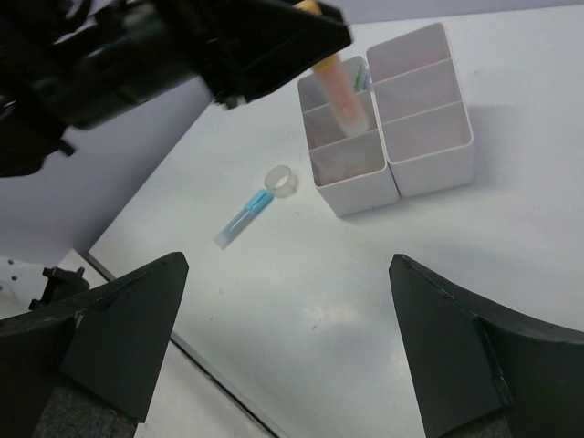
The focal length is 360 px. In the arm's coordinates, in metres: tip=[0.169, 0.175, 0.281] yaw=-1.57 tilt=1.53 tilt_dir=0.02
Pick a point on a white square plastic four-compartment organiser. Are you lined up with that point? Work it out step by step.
White square plastic four-compartment organiser: pixel (404, 136)
Spot straight below the gripper: (423, 389)
Gap right in the picture ≈ 0.046 m (measured in the arm's xy plane; from this camera angle, the point appears left of the landing spot)
Gap up in the picture ≈ 0.263 m
Picture right, in the arm's axes = (cos(yaw), sin(yaw)) = (cos(-1.57), sin(-1.57)) = (0.001, -1.000)
Picture up, in the arm's axes = (-sin(yaw), cos(yaw)) = (1.000, 0.001)
Move = gap right × picture right + gap up × picture up = 0.046 × (0.001, -1.000) + 0.263 × (1.000, 0.001) = (0.263, -0.046) m
New position = tip + move = (0.169, 0.175) + (0.263, -0.046) = (0.432, 0.129) m
Length of the move = √(0.263² + (-0.046)²) = 0.267 m
Lined up (within 0.02 m)? 0.267 ≥ 0.02, so no
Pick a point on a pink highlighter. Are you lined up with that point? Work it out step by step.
Pink highlighter: pixel (335, 82)
Spot straight below the gripper: (423, 389)
Gap right in the picture ≈ 0.015 m (measured in the arm's xy plane; from this camera angle, the point appears left of the landing spot)
Gap up in the picture ≈ 0.181 m
Picture right, in the arm's axes = (cos(yaw), sin(yaw)) = (cos(-1.57), sin(-1.57)) = (0.001, -1.000)
Picture up, in the arm's axes = (-sin(yaw), cos(yaw)) = (1.000, 0.001)
Move = gap right × picture right + gap up × picture up = 0.015 × (0.001, -1.000) + 0.181 × (1.000, 0.001) = (0.181, -0.015) m
New position = tip + move = (0.169, 0.175) + (0.181, -0.015) = (0.350, 0.160) m
Length of the move = √(0.181² + (-0.015)²) = 0.182 m
Lined up (within 0.02 m)? 0.182 ≥ 0.02, so no
